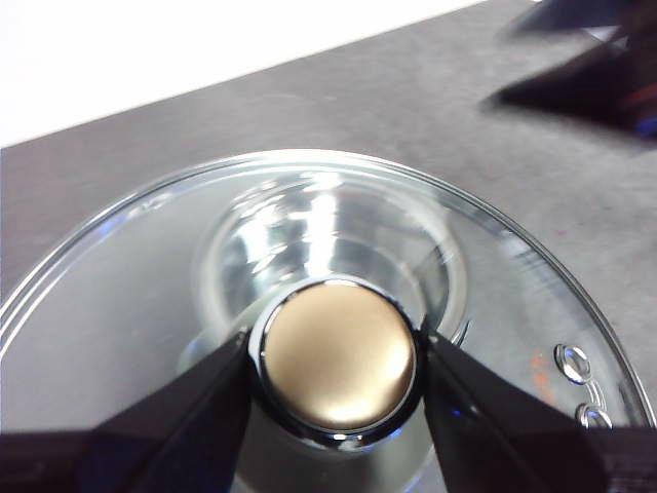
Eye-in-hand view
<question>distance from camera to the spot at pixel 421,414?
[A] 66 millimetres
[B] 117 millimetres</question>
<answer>B</answer>
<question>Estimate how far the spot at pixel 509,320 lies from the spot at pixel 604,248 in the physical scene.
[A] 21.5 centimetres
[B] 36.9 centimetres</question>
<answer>A</answer>
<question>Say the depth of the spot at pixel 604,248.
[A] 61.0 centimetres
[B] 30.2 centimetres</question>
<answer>A</answer>
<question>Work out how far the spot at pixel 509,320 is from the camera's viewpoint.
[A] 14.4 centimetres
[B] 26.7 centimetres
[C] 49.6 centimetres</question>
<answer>C</answer>
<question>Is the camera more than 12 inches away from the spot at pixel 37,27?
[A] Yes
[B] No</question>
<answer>A</answer>
